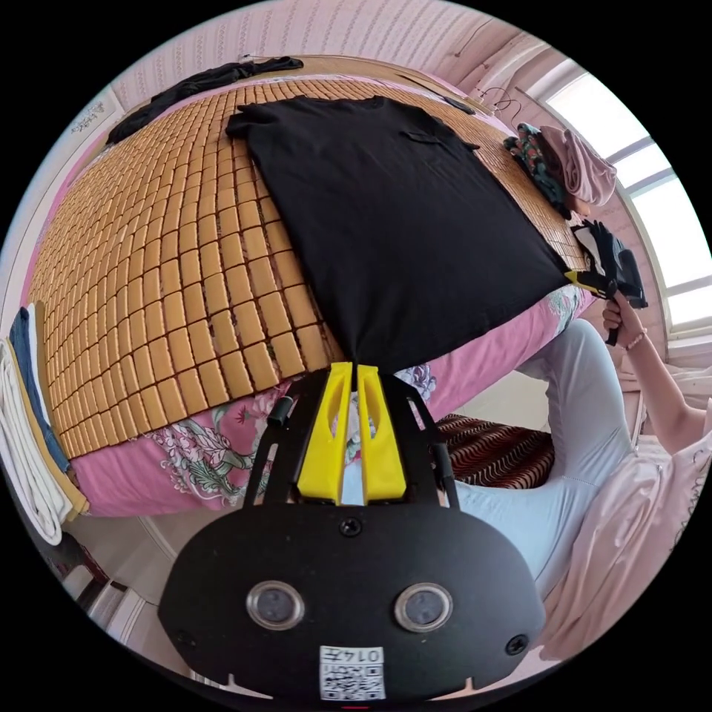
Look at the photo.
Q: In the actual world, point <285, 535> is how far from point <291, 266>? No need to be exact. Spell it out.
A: Two hundred eighteen millimetres
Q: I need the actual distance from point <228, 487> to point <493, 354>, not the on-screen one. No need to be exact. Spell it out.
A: Three hundred seventy-four millimetres
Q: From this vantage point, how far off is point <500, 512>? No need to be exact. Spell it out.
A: One hundred ninety-three millimetres
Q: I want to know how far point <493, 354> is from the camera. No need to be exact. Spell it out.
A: Two hundred sixty-four millimetres
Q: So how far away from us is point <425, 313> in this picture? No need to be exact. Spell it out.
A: Two hundred twenty-five millimetres
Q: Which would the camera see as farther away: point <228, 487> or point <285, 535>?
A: Point <228, 487>
